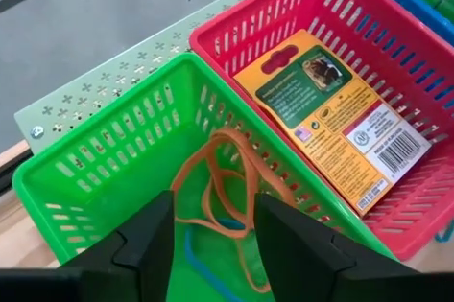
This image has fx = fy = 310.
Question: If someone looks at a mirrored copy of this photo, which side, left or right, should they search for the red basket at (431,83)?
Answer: left

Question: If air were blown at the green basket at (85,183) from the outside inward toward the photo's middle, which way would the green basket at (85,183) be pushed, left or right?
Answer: right

